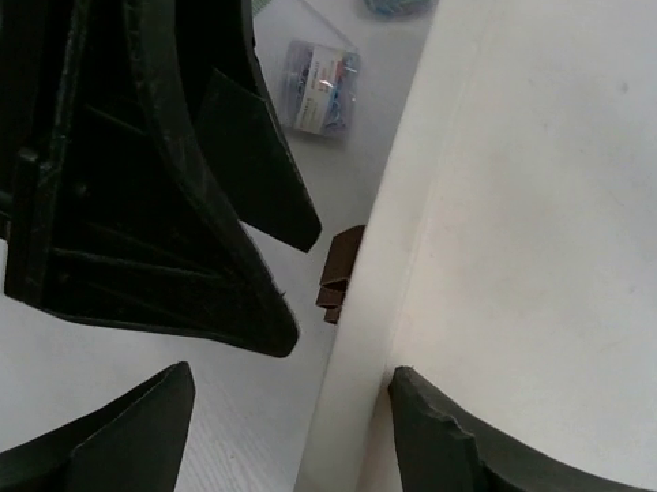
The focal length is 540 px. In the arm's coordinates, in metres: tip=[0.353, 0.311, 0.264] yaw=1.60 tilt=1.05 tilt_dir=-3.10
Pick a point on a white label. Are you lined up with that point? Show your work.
White label: at (321, 87)
Where the gripper would land if lowered vertically: (310, 393)
Gap right in the image ≈ 0.007 m
Gap up in the image ≈ 0.200 m
Image right, in the arm's axes = (cos(yaw), sin(yaw)) = (cos(1.60), sin(1.60)) = (-0.029, 1.000)
Image up, in the arm's axes = (-sin(yaw), cos(yaw)) = (-1.000, -0.029)
Move = gap right × image right + gap up × image up = 0.007 × (-0.029, 1.000) + 0.200 × (-1.000, -0.029) = (-0.200, 0.001) m
Goal = tip + move = (0.353, 0.311) + (-0.200, 0.001) = (0.153, 0.312) m
Length of the move = √((-0.200)² + 0.001²) = 0.200 m
Lined up (within 0.02 m)? 0.200 ≥ 0.02, so no
